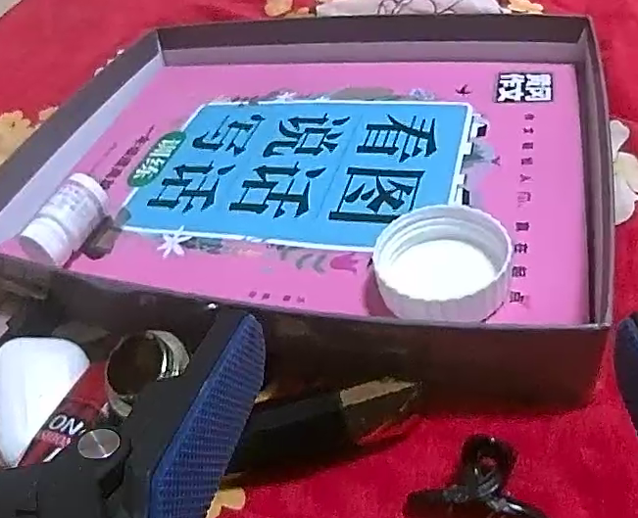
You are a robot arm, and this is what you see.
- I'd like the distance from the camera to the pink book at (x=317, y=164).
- approximately 29.5 centimeters
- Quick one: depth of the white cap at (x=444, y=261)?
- approximately 22.6 centimeters
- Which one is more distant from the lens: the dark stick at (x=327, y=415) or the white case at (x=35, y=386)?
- the white case
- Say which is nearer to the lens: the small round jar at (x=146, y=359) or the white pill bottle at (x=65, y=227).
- the small round jar
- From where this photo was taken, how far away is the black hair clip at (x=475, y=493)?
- approximately 16.3 centimeters
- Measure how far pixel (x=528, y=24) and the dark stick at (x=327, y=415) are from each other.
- approximately 25.2 centimeters
